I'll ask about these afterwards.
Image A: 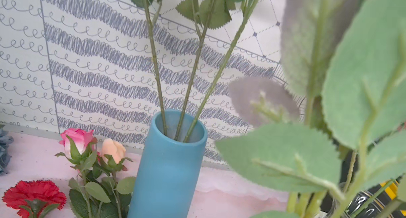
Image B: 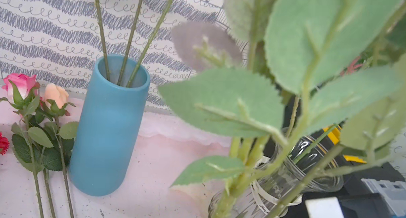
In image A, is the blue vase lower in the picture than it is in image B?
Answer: Yes
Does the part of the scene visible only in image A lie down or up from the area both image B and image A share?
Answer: Up
